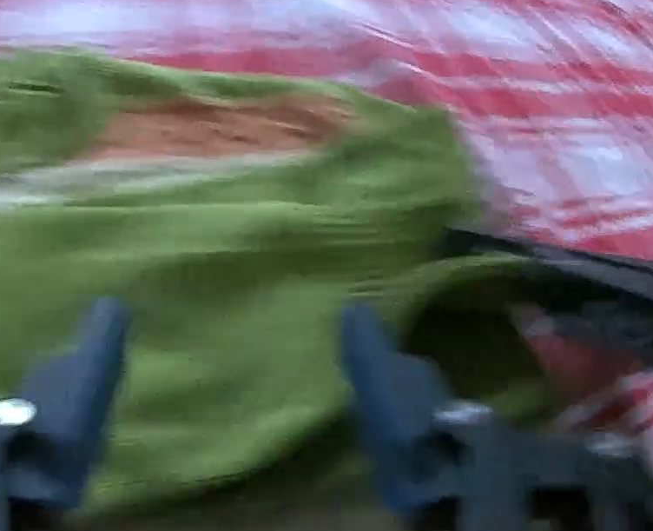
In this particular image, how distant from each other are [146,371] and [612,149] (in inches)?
12.95

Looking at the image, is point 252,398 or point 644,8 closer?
point 252,398

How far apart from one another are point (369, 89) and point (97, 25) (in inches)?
6.80

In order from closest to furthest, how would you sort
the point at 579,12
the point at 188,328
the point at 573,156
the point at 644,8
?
the point at 188,328
the point at 573,156
the point at 579,12
the point at 644,8

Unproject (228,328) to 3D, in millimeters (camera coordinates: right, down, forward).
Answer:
(-33, 22, 180)

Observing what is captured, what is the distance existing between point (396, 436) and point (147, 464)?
89mm

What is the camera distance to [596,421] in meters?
0.189

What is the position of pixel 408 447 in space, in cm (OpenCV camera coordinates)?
(1.4, 2.9, 8.1)

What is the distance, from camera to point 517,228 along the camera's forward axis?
0.238 m

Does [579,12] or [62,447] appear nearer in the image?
[62,447]

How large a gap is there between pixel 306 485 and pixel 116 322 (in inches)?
3.20

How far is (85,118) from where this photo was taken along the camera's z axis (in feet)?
0.726

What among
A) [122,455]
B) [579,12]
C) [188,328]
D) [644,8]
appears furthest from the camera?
[644,8]

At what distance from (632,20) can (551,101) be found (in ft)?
1.206

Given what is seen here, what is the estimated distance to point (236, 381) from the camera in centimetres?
16.6

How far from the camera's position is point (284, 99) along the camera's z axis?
0.264 meters

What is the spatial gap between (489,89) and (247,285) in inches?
9.27

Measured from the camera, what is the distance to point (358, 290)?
0.198 metres

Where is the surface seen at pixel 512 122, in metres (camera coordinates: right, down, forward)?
(0.121, -0.085, 0.316)

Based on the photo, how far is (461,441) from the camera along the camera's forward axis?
81 millimetres

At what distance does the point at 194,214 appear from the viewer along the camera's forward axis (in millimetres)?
205

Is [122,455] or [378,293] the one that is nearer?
[122,455]

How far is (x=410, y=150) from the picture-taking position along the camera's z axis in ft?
0.805
